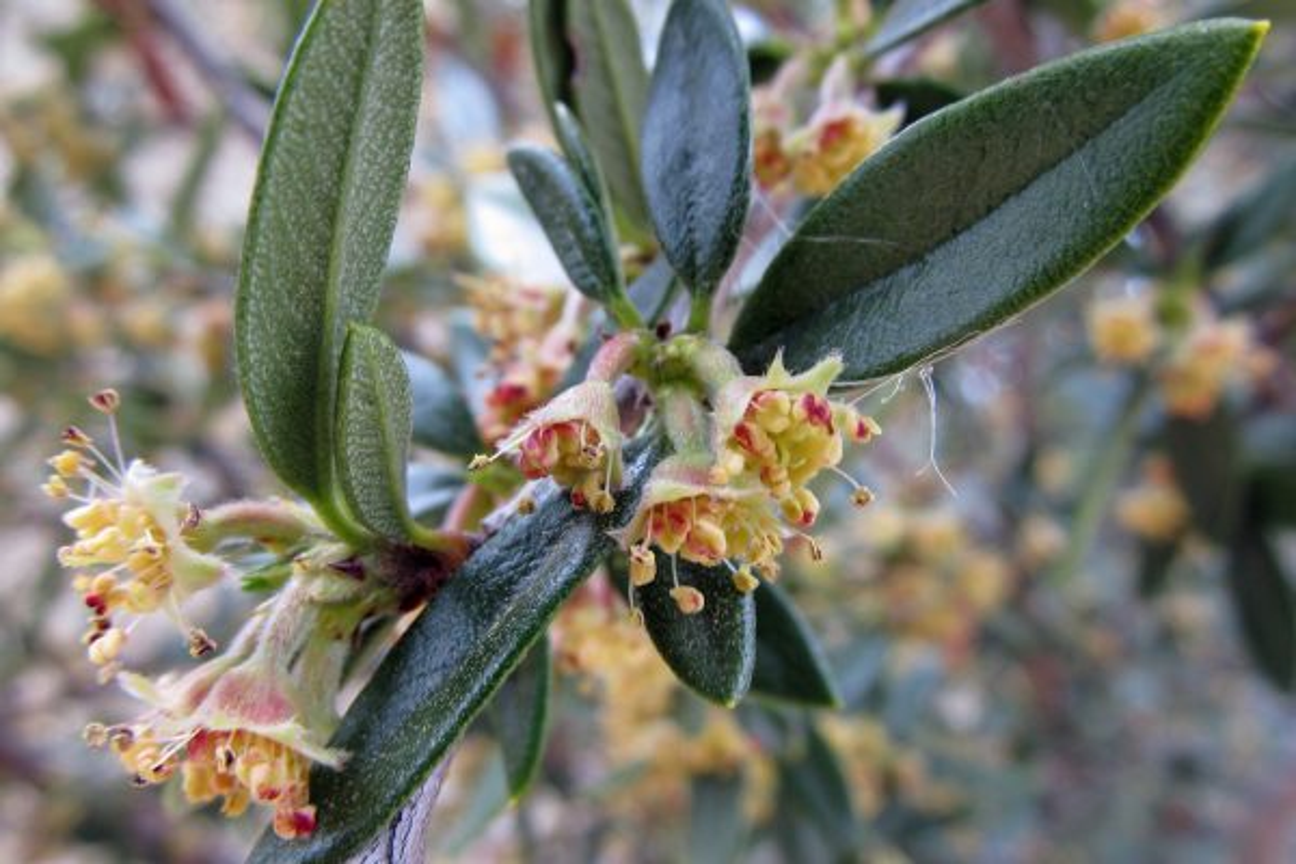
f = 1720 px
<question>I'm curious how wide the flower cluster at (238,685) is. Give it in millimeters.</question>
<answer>13 mm</answer>
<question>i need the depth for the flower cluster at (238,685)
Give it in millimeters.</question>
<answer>67 mm</answer>
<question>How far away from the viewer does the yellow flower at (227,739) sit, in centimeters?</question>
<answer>6.7 cm</answer>
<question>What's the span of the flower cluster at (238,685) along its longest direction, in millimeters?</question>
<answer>19 mm</answer>
